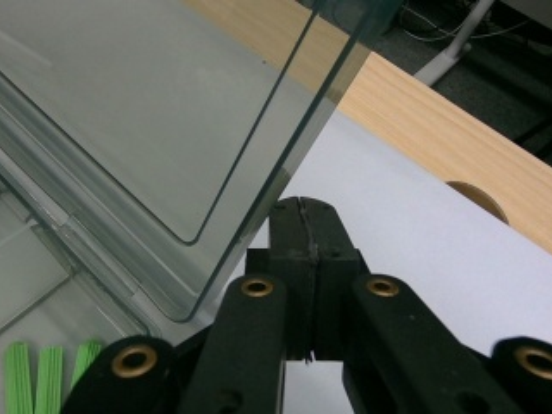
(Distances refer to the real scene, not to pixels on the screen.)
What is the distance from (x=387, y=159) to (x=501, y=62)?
1.61m

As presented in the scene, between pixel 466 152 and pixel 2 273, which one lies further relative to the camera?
pixel 466 152

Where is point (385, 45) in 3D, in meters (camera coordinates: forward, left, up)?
(1.383, -0.402, 0.593)

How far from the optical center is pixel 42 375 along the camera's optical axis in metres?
0.11

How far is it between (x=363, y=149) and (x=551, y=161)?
1370 millimetres

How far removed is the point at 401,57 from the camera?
135.9 cm

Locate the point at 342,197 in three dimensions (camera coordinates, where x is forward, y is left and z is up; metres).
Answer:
(0.179, -0.031, 0.004)

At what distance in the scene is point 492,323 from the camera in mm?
159

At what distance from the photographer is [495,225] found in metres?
0.18

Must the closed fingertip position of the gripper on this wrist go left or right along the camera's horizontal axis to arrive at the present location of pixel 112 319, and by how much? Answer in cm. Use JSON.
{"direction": "left", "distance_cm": 6.3}

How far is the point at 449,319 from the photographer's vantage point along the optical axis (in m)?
0.16

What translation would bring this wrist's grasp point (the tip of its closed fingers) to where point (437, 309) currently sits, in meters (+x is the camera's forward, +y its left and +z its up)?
(0.045, -0.061, -0.036)

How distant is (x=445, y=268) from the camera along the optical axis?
16.9 centimetres

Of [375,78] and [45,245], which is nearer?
[45,245]

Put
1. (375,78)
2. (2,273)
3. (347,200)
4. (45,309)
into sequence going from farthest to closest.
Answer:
1. (375,78)
2. (347,200)
3. (45,309)
4. (2,273)

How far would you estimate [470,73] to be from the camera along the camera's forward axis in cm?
140.0

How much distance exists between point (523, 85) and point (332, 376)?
5.447 feet

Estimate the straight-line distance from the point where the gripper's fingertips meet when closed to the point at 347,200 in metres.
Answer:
0.07

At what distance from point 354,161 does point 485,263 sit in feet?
0.25

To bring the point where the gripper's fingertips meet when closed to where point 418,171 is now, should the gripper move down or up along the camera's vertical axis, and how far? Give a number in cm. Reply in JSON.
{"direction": "up", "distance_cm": 2.5}

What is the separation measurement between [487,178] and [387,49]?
129.2 centimetres

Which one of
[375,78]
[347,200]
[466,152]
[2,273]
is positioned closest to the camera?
[2,273]

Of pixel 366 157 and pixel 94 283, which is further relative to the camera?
pixel 366 157

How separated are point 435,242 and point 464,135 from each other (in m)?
0.12

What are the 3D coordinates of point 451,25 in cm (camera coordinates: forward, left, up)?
(152.3, -70.7, 73.7)

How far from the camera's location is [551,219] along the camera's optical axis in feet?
0.76

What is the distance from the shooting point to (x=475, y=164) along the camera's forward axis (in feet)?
0.80
